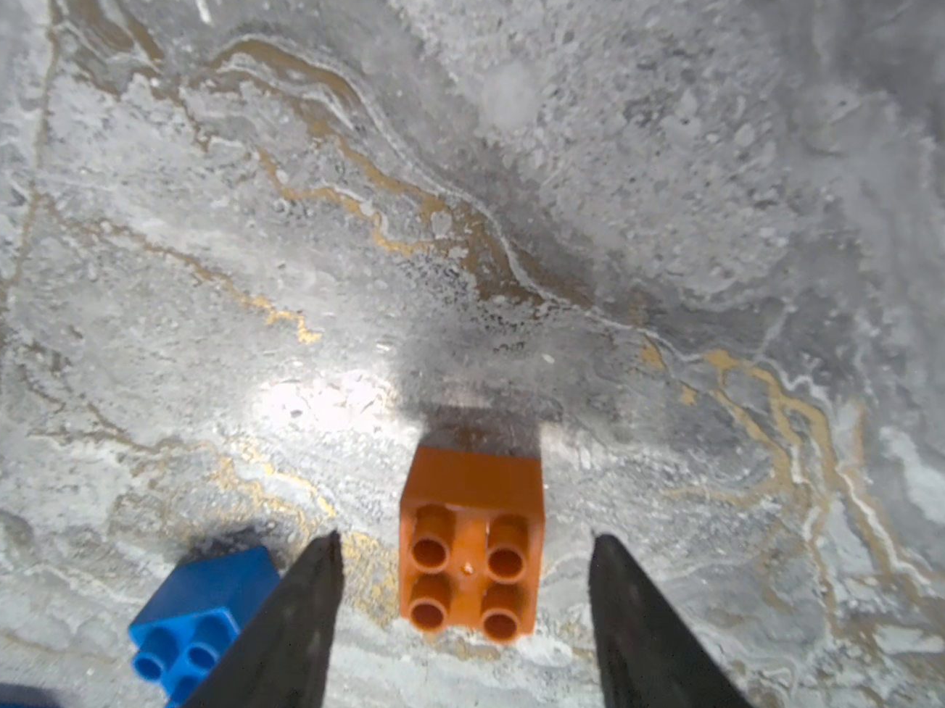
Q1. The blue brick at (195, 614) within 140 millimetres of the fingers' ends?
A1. yes

